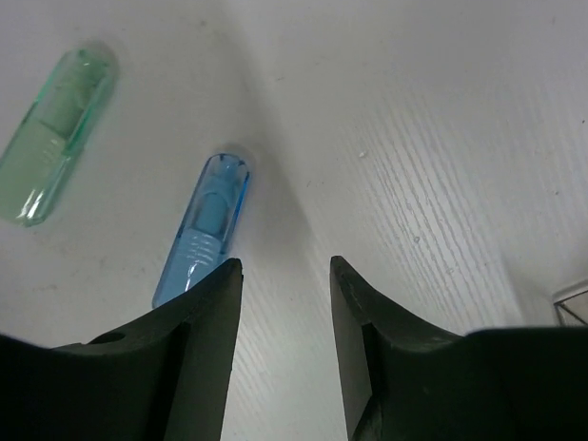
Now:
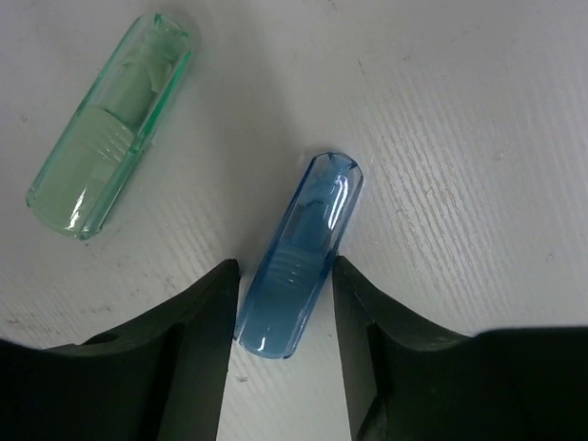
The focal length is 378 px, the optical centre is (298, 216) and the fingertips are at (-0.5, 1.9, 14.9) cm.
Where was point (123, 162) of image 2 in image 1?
[59, 165]
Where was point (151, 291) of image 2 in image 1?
[89, 271]
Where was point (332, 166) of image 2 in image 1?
[223, 165]
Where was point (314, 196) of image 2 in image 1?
[210, 189]
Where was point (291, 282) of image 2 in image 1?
[196, 260]
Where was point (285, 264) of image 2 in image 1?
[191, 245]
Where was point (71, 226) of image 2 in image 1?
[20, 216]
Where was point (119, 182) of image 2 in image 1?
[57, 180]
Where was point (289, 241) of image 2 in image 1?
[193, 226]
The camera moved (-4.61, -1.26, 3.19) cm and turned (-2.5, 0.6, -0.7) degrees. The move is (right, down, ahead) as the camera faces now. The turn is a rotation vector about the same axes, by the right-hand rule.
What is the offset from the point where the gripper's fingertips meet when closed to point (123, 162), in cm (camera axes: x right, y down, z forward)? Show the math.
Same point in image 1: (59, 165)
Lens distortion: small
With the camera's turn undone = (59, 165) rotated by (2.5, -0.6, 0.7) degrees = (52, 145)
Parallax in x = 52 - 123 = -71 px
Pixels from centre = 52 - 298 = -246 px
Depth = (focal length · move right - pixels from centre · move ahead) / parallax = (378 · (-4.61) - (-246) · 3.19) / (-71) = (-1742.58 - (-784.74)) / (-71) = -957.84 / (-71) = 13.5 cm
Right of the camera = (x - centre x) · depth / focal length = (123 - 298) · 13.5 / 378 = -6.2 cm
Down from the camera = (y - centre y) · depth / focal length = (162 - 216) · 13.5 / 378 = -1.9 cm
Offset = (right, down, depth) - fingertips = (-6.2, -1.9, 13.5) - (-0.5, 1.9, 14.9) = (-5.7, -3.8, -1.4) cm
If I closed now, would that point be between the fingertips? no
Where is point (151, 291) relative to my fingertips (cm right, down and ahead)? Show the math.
Same point in image 1: (89, 271)
Lens distortion: small
With the camera's turn undone = (89, 271) rotated by (2.5, -0.6, 0.7) degrees = (84, 252)
Parallax in x = 84 - 151 = -67 px
Pixels from centre = 84 - 298 = -214 px
Depth = (focal length · move right - pixels from centre · move ahead) / parallax = (378 · (-4.61) - (-214) · 3.19) / (-67) = (-1742.58 - (-682.66)) / (-67) = -1059.92 / (-67) = 15.8 cm
Right of the camera = (x - centre x) · depth / focal length = (151 - 298) · 15.8 / 378 = -6.1 cm
Down from the camera = (y - centre y) · depth / focal length = (291 - 216) · 15.8 / 378 = 3.1 cm
Offset = (right, down, depth) - fingertips = (-6.1, 3.1, 15.8) - (-0.5, 1.9, 14.9) = (-5.6, 1.2, 0.9) cm
If I closed now, would that point be between the fingertips? no
